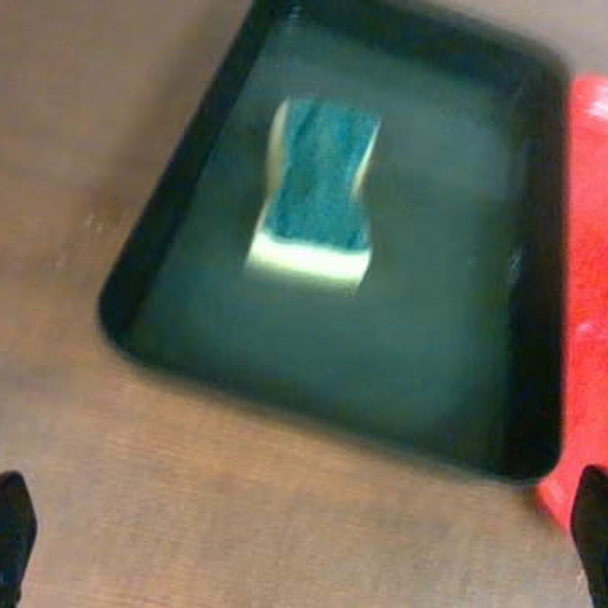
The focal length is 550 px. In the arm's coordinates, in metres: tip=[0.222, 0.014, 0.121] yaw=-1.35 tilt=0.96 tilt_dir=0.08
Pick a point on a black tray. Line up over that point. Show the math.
Black tray: at (416, 362)
Where the gripper would land: (235, 549)
Offset right in the image ≈ 0.080 m
Offset up in the image ≈ 0.082 m
Image right, in the arm's axes = (cos(yaw), sin(yaw)) = (cos(-1.35), sin(-1.35)) = (0.219, -0.976)
Image up, in the arm's axes = (-sin(yaw), cos(yaw)) = (0.976, 0.219)
Move = offset right × image right + offset up × image up = 0.080 × (0.219, -0.976) + 0.082 × (0.976, 0.219) = (0.098, -0.060) m
New position = tip + move = (0.222, 0.014) + (0.098, -0.060) = (0.320, -0.046) m
Distance to move = √(0.098² + (-0.060)²) = 0.115 m
Lined up before moving (within 0.02 m)? 0.115 ≥ 0.02, so no
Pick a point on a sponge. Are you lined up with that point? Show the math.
Sponge: at (311, 245)
Where the gripper would land: (235, 549)
Offset right in the image ≈ 0.023 m
Offset up in the image ≈ 0.122 m
Image right, in the arm's axes = (cos(yaw), sin(yaw)) = (cos(-1.35), sin(-1.35)) = (0.219, -0.976)
Image up, in the arm's axes = (-sin(yaw), cos(yaw)) = (0.976, 0.219)
Move = offset right × image right + offset up × image up = 0.023 × (0.219, -0.976) + 0.122 × (0.976, 0.219) = (0.124, 0.004) m
New position = tip + move = (0.222, 0.014) + (0.124, 0.004) = (0.346, 0.018) m
Distance to move = √(0.124² + 0.004²) = 0.124 m
Lined up (within 0.02 m)? 0.124 ≥ 0.02, so no
